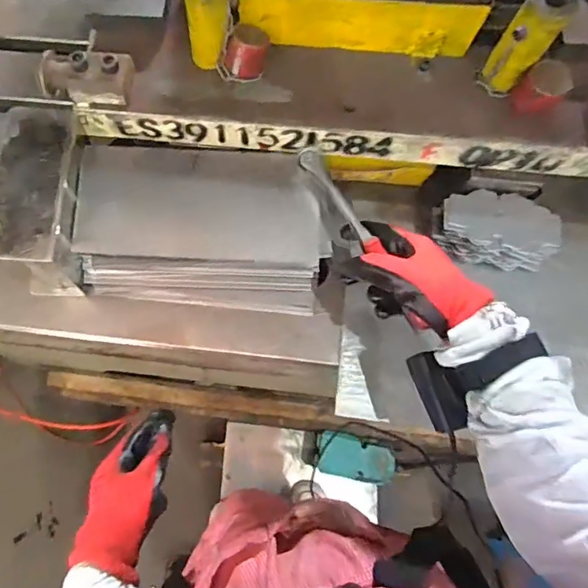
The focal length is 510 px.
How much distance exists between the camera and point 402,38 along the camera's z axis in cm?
52.7

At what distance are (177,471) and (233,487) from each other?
0.150 metres

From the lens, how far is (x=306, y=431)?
1.353 m

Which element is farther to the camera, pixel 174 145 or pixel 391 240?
pixel 174 145

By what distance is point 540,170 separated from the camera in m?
0.588

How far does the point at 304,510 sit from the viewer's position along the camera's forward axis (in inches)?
21.07

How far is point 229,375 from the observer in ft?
4.331

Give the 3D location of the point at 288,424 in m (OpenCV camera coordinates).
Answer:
(-0.030, 0.342, 1.353)

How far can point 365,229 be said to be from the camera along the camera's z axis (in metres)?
0.499

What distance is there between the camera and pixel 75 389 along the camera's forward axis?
127.6 cm

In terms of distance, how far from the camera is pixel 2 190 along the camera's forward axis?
1.517ft

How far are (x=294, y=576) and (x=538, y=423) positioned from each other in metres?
0.232

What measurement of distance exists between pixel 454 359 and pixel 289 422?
97.5 cm

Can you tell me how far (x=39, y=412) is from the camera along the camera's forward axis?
4.592 feet

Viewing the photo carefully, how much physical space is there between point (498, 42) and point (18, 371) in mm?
1497

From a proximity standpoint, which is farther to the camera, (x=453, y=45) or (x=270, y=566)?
(x=453, y=45)

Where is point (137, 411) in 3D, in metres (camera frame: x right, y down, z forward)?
(-0.423, 0.309, 1.299)

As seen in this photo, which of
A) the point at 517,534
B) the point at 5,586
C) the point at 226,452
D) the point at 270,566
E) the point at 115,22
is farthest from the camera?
the point at 5,586

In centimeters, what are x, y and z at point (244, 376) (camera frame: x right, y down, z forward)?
(-14.4, 21.4, 133.0)

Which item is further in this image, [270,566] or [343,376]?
[343,376]

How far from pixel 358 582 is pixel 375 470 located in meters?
0.877

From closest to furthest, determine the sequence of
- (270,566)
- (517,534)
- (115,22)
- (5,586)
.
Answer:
(517,534) < (270,566) < (115,22) < (5,586)

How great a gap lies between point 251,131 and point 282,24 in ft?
0.366
